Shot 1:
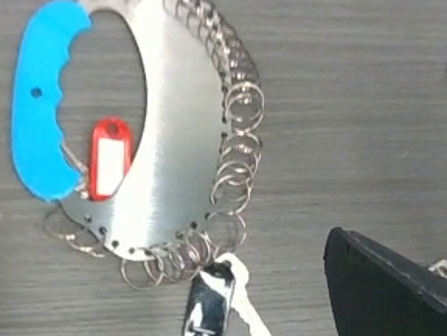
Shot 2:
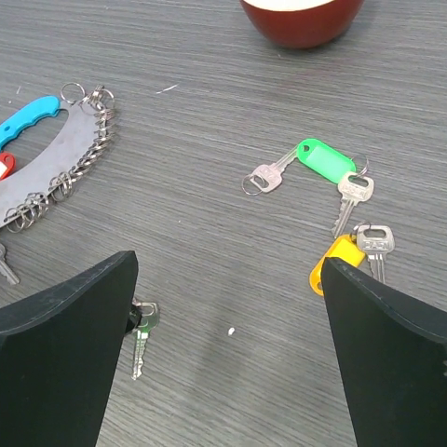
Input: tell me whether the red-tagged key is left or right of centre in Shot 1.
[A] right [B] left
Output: B
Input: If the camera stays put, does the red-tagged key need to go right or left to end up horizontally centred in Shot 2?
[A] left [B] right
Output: B
